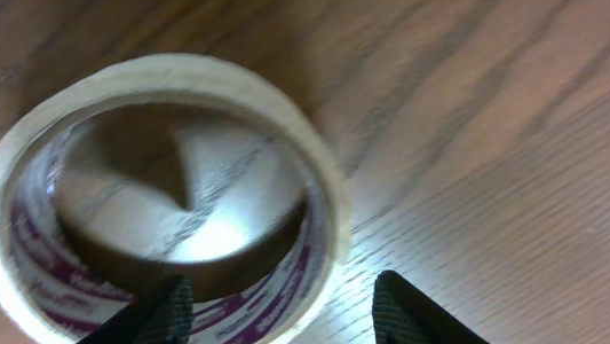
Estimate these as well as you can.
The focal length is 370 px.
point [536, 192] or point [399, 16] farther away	point [536, 192]
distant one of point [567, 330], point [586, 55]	point [567, 330]
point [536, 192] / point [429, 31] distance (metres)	0.07
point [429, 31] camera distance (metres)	0.11
